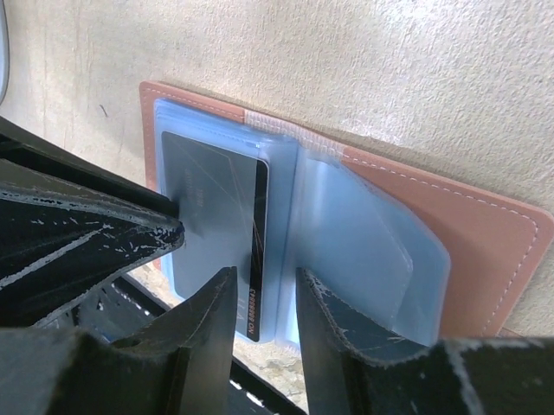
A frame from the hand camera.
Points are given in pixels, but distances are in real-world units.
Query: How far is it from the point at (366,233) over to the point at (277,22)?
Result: About 7.5 centimeters
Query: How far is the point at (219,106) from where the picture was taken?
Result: About 14.8 centimeters
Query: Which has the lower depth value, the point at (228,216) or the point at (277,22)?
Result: The point at (277,22)
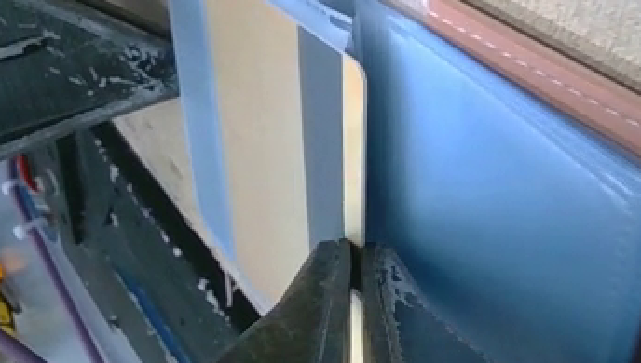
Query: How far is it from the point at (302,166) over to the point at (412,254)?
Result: About 3.1 centimeters
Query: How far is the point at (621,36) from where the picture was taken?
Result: About 9.7 centimeters
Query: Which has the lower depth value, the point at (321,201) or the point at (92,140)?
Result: The point at (321,201)
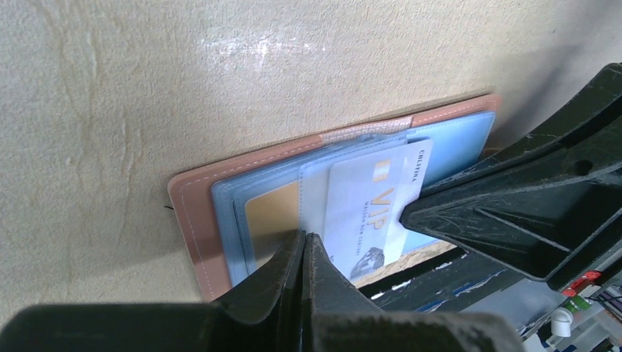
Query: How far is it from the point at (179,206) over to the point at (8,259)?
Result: About 5.1 centimeters
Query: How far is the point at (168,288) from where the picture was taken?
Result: About 14.6 centimeters
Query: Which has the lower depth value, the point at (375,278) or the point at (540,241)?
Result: The point at (540,241)
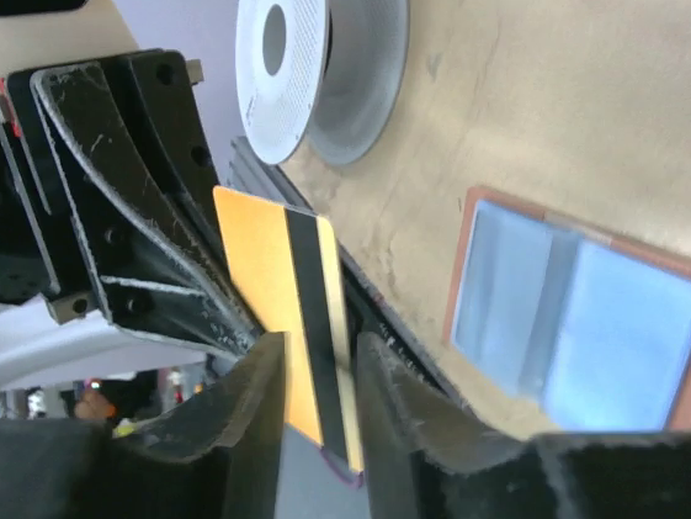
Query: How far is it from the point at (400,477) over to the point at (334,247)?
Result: About 6.6 centimeters
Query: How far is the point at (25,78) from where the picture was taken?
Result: About 17.3 centimeters
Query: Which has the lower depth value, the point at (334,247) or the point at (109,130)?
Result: The point at (334,247)
